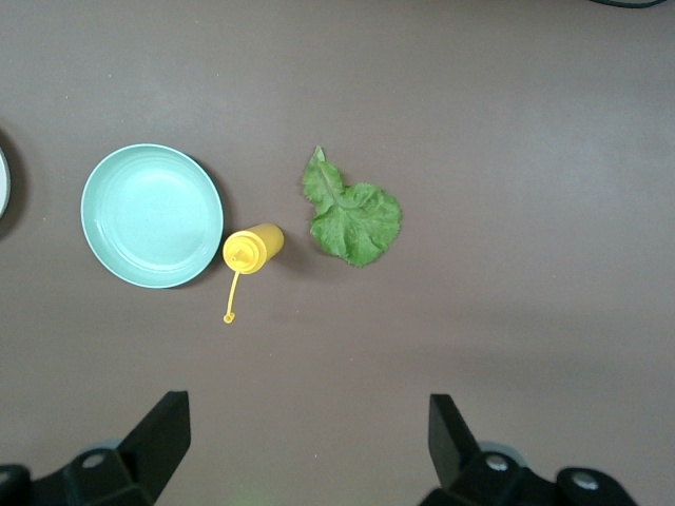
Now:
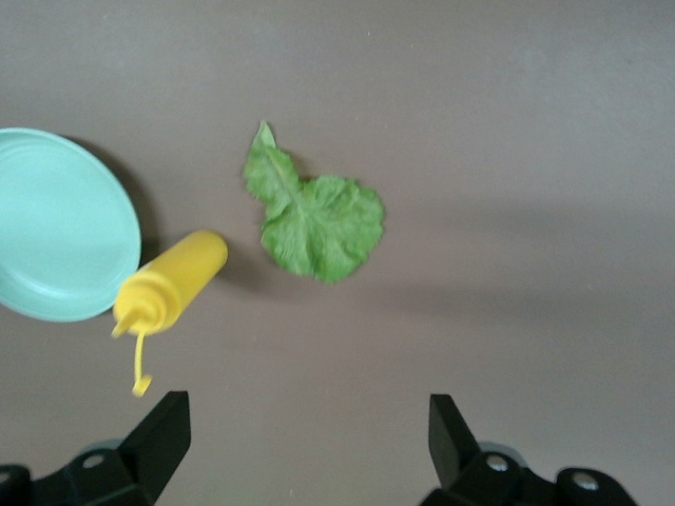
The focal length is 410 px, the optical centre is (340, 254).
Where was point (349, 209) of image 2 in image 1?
[376, 210]
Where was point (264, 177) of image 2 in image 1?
[316, 185]
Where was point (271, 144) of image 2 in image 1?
[323, 161]
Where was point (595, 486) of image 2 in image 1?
on the gripper
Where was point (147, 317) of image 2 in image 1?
[246, 259]
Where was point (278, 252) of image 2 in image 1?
[324, 239]
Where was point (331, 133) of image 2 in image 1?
[365, 156]
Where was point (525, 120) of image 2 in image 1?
[501, 152]
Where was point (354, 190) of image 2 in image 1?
[380, 196]
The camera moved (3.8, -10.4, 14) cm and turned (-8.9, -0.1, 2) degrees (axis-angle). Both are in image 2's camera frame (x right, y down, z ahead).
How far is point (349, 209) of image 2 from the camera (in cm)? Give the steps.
In image 1: (376, 210)
Lens distortion: small
With the camera's turn undone = (376, 210) rotated by (8.9, 0.1, -2) degrees = (375, 143)
Shift in y = 143 − 209 = -66 px
Pixels from centre = 143 − 254 = -111 px
Depth = (focal length × move down − pixels from centre × move ahead) / shift = (410 × (-10.4) − (-111) × 14) / (-66) = (-4264 − (-1554)) / (-66) = -2710 / (-66) = 41.1 cm
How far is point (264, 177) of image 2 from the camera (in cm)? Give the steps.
In image 1: (316, 185)
Lens distortion: small
With the camera's turn undone = (316, 185) rotated by (8.9, 0.1, -2) degrees = (312, 118)
Shift in y = 118 − 177 = -59 px
Pixels from centre = 118 − 254 = -136 px
Depth = (focal length × move down − pixels from centre × move ahead) / shift = (410 × (-10.4) − (-136) × 14) / (-59) = (-4264 − (-1904)) / (-59) = -2360 / (-59) = 40.0 cm
